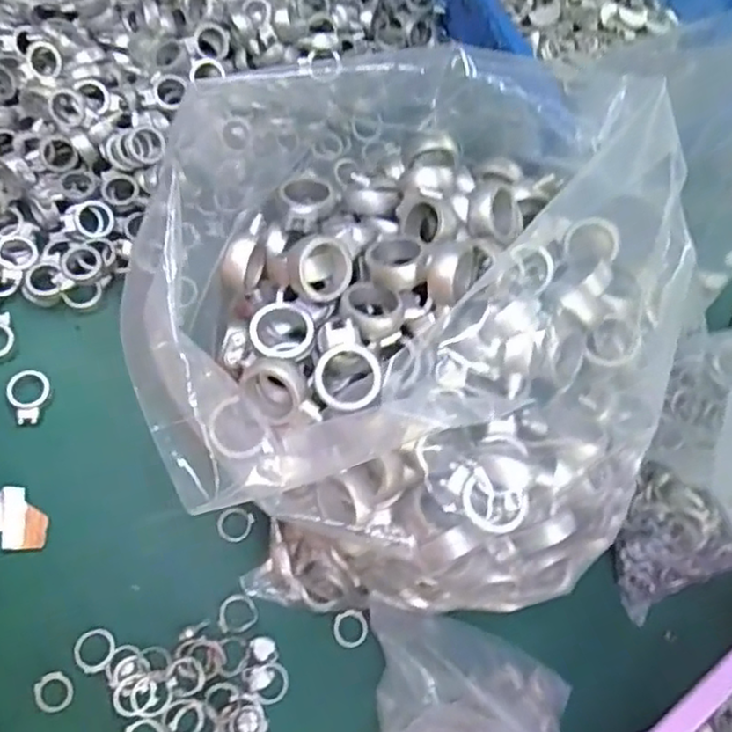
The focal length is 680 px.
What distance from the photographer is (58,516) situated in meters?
0.41

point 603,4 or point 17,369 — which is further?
point 603,4

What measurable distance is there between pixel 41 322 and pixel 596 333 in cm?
36.0

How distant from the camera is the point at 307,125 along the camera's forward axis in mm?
499

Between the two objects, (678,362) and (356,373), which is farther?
(678,362)

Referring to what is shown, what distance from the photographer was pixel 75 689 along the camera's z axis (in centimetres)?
38.1

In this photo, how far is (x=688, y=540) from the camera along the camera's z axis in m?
0.40

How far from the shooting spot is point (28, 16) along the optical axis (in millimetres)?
514

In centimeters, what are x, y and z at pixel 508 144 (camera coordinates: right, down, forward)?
(6.8, -10.6, 32.3)

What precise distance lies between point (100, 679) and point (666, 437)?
354mm

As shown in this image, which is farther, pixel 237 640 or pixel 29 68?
pixel 29 68

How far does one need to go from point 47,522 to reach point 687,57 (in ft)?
1.93

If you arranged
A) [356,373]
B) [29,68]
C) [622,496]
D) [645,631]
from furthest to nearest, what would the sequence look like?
[29,68] → [645,631] → [622,496] → [356,373]

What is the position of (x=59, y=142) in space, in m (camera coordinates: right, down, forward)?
(-0.220, -0.160, 0.485)

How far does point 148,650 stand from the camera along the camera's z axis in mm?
392

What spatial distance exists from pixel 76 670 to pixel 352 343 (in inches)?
10.70

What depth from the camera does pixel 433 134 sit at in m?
0.32

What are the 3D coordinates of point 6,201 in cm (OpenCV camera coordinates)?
(-24.6, -11.3, 46.4)

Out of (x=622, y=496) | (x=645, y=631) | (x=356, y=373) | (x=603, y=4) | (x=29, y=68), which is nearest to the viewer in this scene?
(x=356, y=373)

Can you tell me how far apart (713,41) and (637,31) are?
0.06 meters

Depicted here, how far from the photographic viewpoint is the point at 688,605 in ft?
1.43

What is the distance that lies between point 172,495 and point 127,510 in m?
0.03

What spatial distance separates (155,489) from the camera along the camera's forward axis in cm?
43.0
